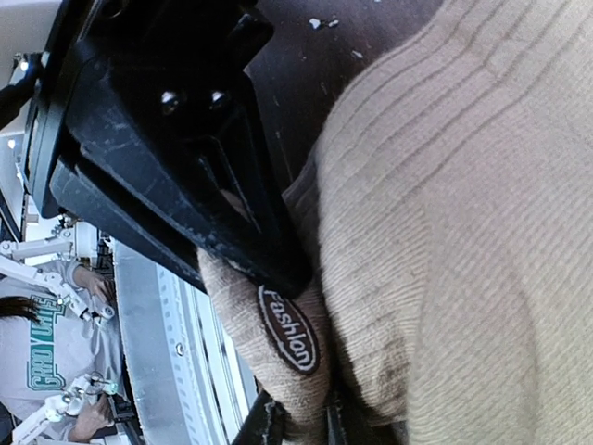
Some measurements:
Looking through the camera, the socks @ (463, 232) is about six centimetres away.
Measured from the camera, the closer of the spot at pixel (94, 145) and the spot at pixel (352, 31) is the spot at pixel (94, 145).
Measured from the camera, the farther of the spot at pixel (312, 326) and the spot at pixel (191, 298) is the spot at pixel (191, 298).
